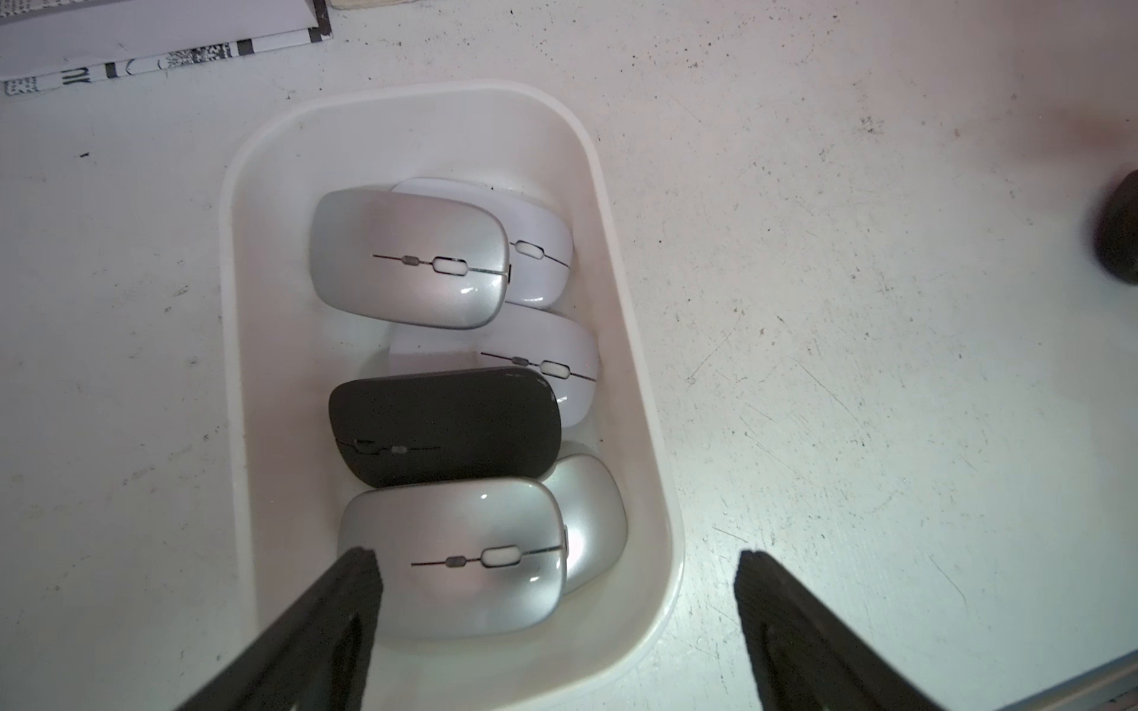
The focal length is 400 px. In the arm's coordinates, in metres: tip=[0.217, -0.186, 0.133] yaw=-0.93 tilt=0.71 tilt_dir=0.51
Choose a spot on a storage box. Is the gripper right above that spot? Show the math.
Storage box: at (276, 382)
Going straight down, the gripper lands at: (552, 522)
Gap right in the picture ~ -0.120 m
Gap up in the picture ~ 0.055 m
Picture right, in the arm's axes = (cos(yaw), sin(yaw)) = (cos(-0.93), sin(-0.93)) = (0.598, -0.802)
Picture up, in the arm's axes = (-sin(yaw), cos(yaw)) = (0.802, 0.598)
Move = gap right * picture right + gap up * picture up = -0.120 * (0.598, -0.802) + 0.055 * (0.802, 0.598) = (-0.028, 0.129) m
Goal = tip + move = (0.217, -0.186) + (-0.028, 0.129) = (0.189, -0.057) m
Distance to move = sqrt((-0.028)**2 + 0.129**2) = 0.132 m
Lined up (within 0.02 m)? 0.132 >= 0.02, so no
